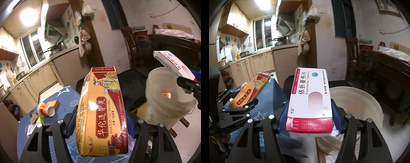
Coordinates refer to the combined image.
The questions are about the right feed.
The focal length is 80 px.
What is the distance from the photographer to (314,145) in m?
0.513

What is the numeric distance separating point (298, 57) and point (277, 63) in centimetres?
34.1

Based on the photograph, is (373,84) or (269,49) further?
(269,49)

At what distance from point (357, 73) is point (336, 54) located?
0.765m

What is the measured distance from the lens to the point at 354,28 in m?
1.238

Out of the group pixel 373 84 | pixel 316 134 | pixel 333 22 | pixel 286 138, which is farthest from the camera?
pixel 373 84

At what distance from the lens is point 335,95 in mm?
321

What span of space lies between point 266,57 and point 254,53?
0.572 metres

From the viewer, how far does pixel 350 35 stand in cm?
133.6

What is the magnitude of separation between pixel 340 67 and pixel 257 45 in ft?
9.789

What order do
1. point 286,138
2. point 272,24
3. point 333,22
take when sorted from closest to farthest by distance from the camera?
point 286,138, point 333,22, point 272,24

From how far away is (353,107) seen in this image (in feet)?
0.998

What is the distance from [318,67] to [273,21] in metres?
2.767

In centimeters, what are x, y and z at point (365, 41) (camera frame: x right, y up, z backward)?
(110.4, 83.0, -107.5)

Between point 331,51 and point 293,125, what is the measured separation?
1163 millimetres

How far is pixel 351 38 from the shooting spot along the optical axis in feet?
3.557

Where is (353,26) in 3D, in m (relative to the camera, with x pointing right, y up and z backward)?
(1.016, 1.328, -1.211)

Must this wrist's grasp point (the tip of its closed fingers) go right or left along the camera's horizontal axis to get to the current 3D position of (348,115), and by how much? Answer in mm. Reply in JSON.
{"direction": "right", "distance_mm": 42}

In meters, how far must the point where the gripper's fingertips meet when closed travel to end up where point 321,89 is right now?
0.032

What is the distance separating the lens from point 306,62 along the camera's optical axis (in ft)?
4.039

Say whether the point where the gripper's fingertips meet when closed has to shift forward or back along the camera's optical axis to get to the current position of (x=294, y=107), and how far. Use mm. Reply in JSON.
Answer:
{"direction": "back", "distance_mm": 32}

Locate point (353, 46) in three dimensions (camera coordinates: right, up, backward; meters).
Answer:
(0.813, 0.692, -1.168)

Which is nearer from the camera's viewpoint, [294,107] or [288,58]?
[294,107]

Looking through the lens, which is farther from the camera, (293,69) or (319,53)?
(293,69)

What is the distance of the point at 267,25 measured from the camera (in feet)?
6.554

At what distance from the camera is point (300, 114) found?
0.091 meters

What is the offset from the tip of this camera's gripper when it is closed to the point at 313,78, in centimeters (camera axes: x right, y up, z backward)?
(0.4, 4.4, -0.4)
